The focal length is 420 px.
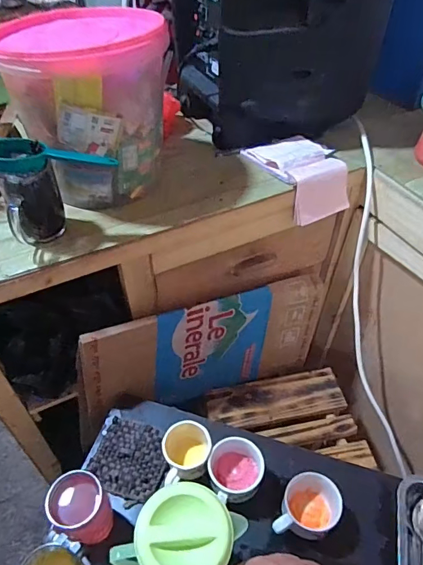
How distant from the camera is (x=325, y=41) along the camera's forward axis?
737 mm

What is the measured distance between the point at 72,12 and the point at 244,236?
484mm

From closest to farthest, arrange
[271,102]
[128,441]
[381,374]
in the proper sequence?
[128,441], [271,102], [381,374]

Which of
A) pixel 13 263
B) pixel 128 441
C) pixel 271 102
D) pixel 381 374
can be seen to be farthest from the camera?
pixel 381 374

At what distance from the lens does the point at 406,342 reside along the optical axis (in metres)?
0.887

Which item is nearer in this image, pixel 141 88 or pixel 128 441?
pixel 141 88

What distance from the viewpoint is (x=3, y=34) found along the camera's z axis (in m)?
0.643

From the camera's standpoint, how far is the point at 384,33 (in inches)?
31.73

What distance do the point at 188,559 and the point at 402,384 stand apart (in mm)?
662

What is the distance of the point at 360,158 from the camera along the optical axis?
828 mm

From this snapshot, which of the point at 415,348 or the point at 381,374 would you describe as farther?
the point at 381,374

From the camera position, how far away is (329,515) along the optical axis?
638 millimetres

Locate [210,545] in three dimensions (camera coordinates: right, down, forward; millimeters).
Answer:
(-2, 292, 456)

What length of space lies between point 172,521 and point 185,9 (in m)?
0.857

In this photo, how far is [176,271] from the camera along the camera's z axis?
2.523 feet

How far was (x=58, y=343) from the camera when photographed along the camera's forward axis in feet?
2.513

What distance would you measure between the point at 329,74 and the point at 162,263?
477 mm

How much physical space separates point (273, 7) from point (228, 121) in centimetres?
19.4

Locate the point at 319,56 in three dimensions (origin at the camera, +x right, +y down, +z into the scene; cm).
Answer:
(18.4, -38.6, 74.9)

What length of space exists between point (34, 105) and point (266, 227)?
43.3cm

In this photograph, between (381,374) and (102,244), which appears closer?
(102,244)

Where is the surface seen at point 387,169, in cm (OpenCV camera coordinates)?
(33.2, -21.2, 81.8)

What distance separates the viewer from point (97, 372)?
0.733 metres
